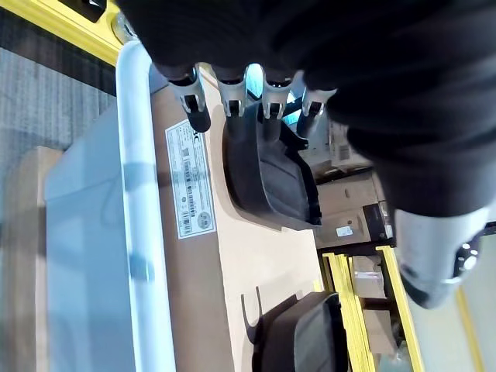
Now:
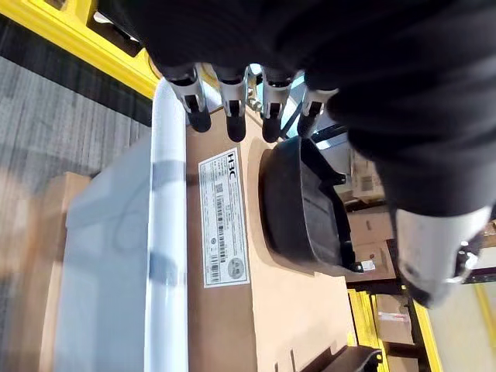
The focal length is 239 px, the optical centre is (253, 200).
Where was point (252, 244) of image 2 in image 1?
[217, 199]
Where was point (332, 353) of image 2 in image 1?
[298, 298]
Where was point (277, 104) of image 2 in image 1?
on the gripper
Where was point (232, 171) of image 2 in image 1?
[196, 136]
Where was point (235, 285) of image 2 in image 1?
[204, 234]
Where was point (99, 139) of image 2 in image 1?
[67, 112]
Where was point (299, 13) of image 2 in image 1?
on the gripper
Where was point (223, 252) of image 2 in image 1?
[193, 208]
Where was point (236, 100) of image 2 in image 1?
on the gripper
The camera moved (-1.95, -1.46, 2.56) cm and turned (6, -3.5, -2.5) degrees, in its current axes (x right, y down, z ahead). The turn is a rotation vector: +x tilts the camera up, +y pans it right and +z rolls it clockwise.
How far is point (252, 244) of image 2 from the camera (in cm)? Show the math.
Match in image 1: (217, 199)
Lens distortion: small
Corrected for the turn = (217, 199) rotated by (-6, 3.5, 2.5) degrees = (231, 223)
Parallax in x = 231 - 252 = -21 px
Pixels from centre = 231 - 253 = -22 px
Depth = (focal length × move right - pixels from centre × move ahead) / parallax = (239 × (-1.95) - (-22) × 2.56) / (-21) = (-466.05 - (-56.32)) / (-21) = -409.73 / (-21) = 19.5 cm
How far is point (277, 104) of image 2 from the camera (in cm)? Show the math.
Match in image 1: it moves with the camera, so can't triangulate
Estimated depth ≈ 16.1 cm
